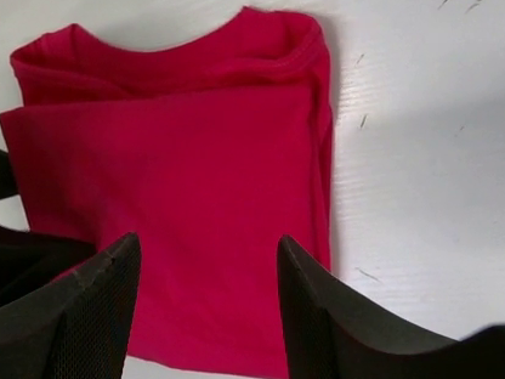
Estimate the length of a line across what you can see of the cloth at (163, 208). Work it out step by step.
Physical size ≈ 22.8 cm
Edge pixels: (161, 362), (167, 50)
Apparent size = √((167 − 161)² + (362 − 50)²) = 312 px
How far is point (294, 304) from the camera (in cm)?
10.9
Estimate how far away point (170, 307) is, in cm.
33.8
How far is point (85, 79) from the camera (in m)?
0.34
